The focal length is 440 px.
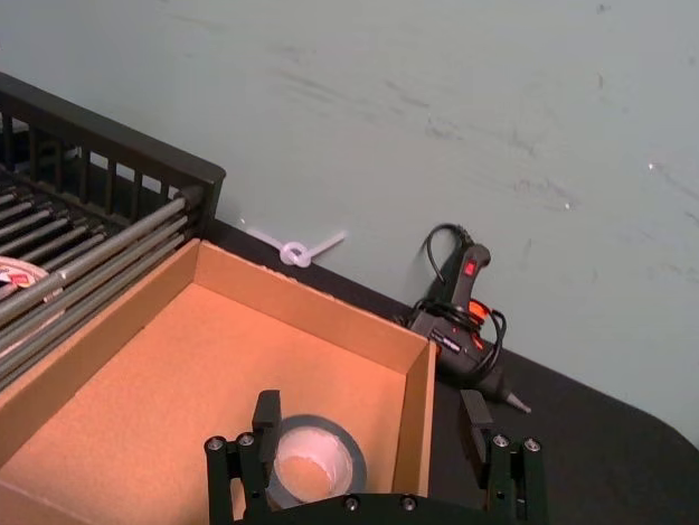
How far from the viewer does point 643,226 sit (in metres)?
0.348

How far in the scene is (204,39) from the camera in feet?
1.239

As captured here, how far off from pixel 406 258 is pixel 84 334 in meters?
0.265

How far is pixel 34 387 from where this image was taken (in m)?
0.205

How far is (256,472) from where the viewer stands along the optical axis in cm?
14.4

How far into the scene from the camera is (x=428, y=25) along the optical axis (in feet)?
1.069

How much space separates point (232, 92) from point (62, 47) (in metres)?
0.178

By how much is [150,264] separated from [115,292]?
0.031 metres

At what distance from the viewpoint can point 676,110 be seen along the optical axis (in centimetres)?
31.0

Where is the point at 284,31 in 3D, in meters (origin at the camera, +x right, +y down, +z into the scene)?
(-0.052, -0.185, 0.356)

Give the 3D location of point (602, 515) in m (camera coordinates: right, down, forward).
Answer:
(0.176, 0.176, 0.297)

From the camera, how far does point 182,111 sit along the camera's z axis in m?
0.412

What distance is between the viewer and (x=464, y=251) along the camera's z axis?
14.32 inches

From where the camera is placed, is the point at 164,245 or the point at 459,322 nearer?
the point at 164,245

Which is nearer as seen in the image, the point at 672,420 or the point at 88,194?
the point at 88,194

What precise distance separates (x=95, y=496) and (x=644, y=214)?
0.408m

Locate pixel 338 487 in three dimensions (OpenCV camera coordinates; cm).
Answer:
(-0.6, 12.6, 24.2)

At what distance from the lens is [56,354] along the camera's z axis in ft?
0.712

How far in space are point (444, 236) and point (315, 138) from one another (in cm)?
14.2

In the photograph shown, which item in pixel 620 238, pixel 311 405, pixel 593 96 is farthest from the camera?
pixel 620 238

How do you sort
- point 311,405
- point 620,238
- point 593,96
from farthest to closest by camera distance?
point 620,238, point 593,96, point 311,405

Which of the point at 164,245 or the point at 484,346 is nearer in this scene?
the point at 164,245

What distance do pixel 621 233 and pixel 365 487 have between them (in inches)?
11.08
